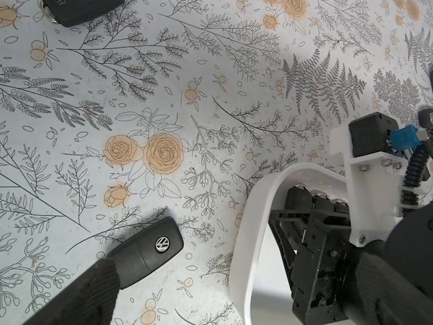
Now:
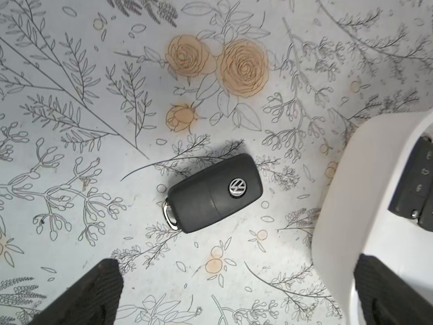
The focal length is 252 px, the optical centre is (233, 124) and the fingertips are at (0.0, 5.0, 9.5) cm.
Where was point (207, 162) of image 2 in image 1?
[138, 227]
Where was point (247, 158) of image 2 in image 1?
[170, 220]
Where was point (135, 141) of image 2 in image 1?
[78, 219]
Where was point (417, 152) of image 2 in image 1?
[295, 198]
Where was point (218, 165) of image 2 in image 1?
[147, 228]
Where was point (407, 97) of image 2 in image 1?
[288, 159]
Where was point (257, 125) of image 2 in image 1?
[177, 194]
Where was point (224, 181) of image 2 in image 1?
[151, 240]
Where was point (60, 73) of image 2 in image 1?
[18, 174]
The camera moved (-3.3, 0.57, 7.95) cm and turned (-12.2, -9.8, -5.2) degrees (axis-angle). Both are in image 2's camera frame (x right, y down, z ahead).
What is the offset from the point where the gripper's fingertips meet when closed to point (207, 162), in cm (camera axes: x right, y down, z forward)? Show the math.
Same point in image 1: (138, 227)
Lens distortion: small
Without the rotation = (138, 227) rotated by (12.2, 9.8, 5.2) degrees = (183, 159)
Shift in x = 183 - 207 = -24 px
Pixels from centre = 183 - 233 = -50 px
Depth = (focal length * move right - pixels from centre * move ahead) / shift = (252 * (-3.3) - (-50) * 7.95) / (-24) = (-831.6 - (-397.5)) / (-24) = -434.1 / (-24) = 18.1 cm
Right of the camera ~ -1.9 cm
Down from the camera ~ 2.5 cm
From the fingertips = (right, down, depth) - fingertips = (-1.9, 2.5, 18.1) - (0.0, 5.0, 9.5) = (-1.9, -2.5, 8.6) cm
Would the fingertips close on that exact spot? no
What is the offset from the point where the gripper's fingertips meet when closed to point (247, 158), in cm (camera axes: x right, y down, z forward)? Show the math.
Same point in image 1: (170, 220)
Lens distortion: small
Without the rotation = (170, 220) rotated by (12.2, 9.8, 5.2) degrees = (211, 157)
Shift in x = 211 - 247 = -36 px
Pixels from centre = 211 - 233 = -22 px
Depth = (focal length * move right - pixels from centre * move ahead) / shift = (252 * (-3.3) - (-22) * 7.95) / (-36) = (-831.6 - (-174.9)) / (-36) = -656.7 / (-36) = 18.2 cm
Right of the camera ~ 1.0 cm
Down from the camera ~ 2.3 cm
From the fingertips = (right, down, depth) - fingertips = (1.0, 2.3, 18.2) - (0.0, 5.0, 9.5) = (1.0, -2.7, 8.7) cm
Would the fingertips close on that exact spot? no
